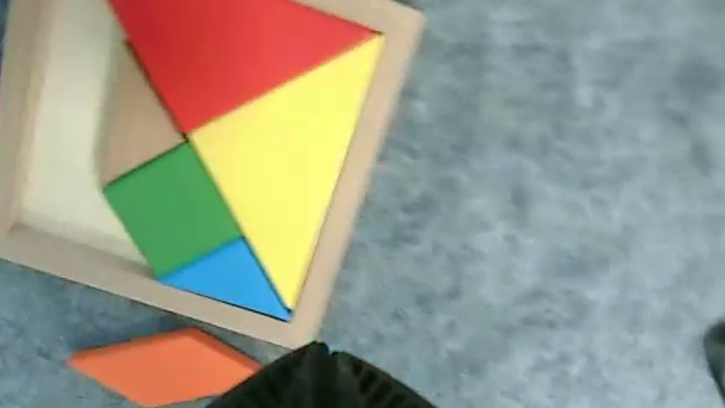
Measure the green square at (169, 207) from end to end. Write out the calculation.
True size ≈ 3.5 cm
Endpoints: (146, 164), (197, 257)
Apparent size = √((197 - 146)² + (257 - 164)²) = 106 px
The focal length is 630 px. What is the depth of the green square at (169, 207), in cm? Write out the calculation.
Depth = focal length · true size / apparent size = 630 · 3.5 / 106 = 20.8 cm
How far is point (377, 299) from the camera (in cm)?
22.7
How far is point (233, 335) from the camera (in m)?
0.23
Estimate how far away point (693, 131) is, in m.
0.20
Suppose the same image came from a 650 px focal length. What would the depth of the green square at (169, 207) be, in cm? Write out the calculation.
Depth = focal length · true size / apparent size = 650 · 3.5 / 106 = 21.5 cm
